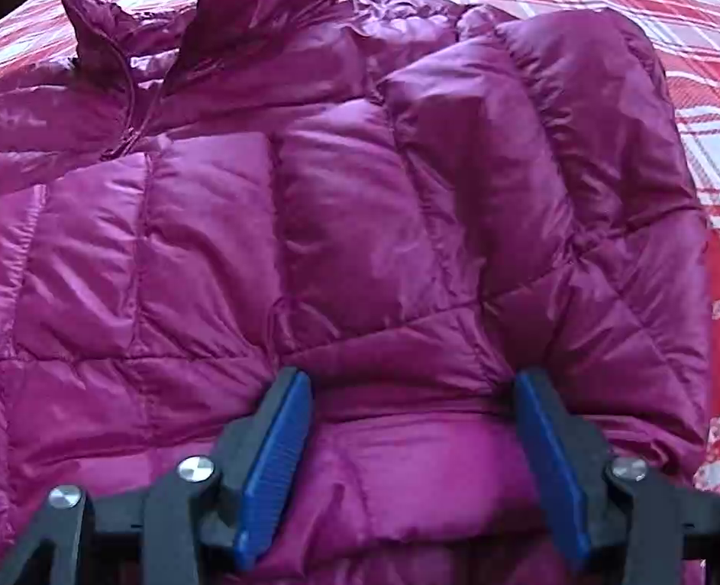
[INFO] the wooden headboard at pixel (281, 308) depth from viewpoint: no wooden headboard in view
[INFO] measured depth of the jacket at pixel (204, 228): 13.6 centimetres
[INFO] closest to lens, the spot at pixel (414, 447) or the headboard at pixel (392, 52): can't see any headboard
[INFO] est. distance the spot at pixel (375, 449) to the spot at pixel (136, 520): 5.7 centimetres
